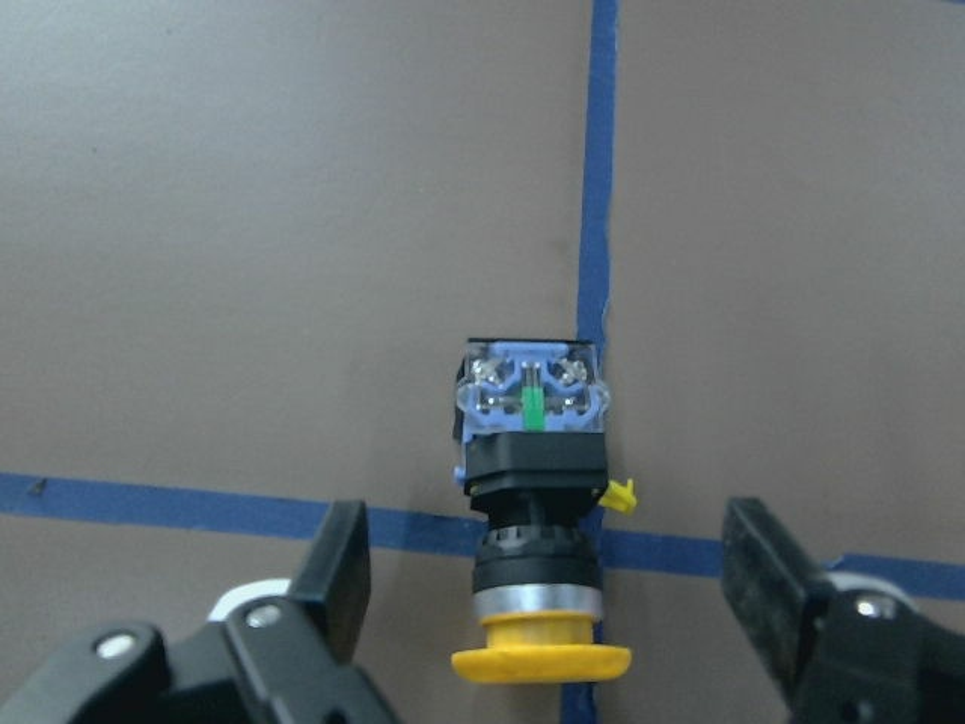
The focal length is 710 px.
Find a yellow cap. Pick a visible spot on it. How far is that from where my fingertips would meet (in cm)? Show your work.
Where the fingertips would meet: pixel (545, 530), depth ≈ 15.9 cm
Yellow cap: pixel (540, 647), depth ≈ 14.6 cm
Ahead = object depth - fingertip depth = 14.6 - 15.9 = -1.3 cm
Right of the fingertips ≈ -0.2 cm
Down from the fingertips ≈ 2.1 cm
Straight-line distance = √(ahead² + right² + down²) = √((-1.3)² + (-0.2)² + 2.1²) = 2.5 cm
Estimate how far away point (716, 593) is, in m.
0.183
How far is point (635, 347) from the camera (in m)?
0.210
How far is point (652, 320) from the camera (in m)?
0.214
